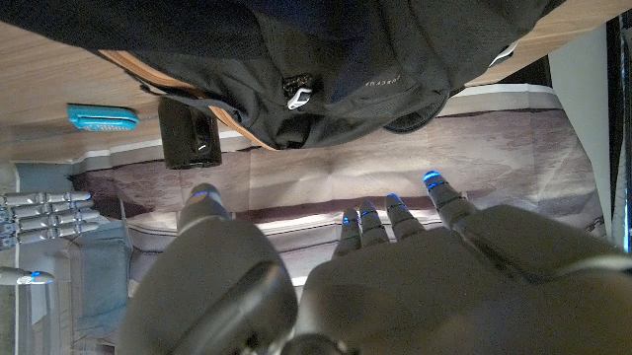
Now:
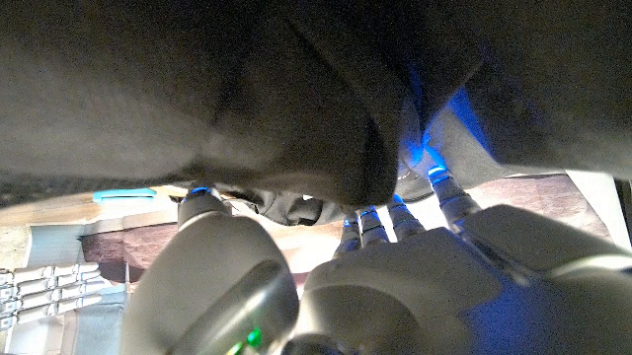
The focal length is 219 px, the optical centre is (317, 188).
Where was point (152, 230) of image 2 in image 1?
[142, 167]
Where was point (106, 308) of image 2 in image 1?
[106, 242]
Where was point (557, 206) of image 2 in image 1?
[547, 141]
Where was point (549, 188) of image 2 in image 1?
[543, 123]
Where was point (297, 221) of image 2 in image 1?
[286, 145]
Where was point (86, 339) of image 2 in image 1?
[93, 269]
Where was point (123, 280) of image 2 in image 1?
[120, 216]
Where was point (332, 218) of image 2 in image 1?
[320, 140]
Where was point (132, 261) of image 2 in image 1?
[126, 198]
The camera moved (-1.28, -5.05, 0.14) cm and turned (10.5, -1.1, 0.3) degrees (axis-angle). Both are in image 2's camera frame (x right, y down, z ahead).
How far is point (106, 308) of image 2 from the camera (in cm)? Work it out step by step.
Same point in image 1: (106, 242)
Lens distortion: small, but non-square pixels can throw off triangulation
Depth: about 69.3 cm
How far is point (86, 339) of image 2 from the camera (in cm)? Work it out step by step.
Same point in image 1: (93, 269)
Lens distortion: small, but non-square pixels can throw off triangulation
Depth: about 68.9 cm
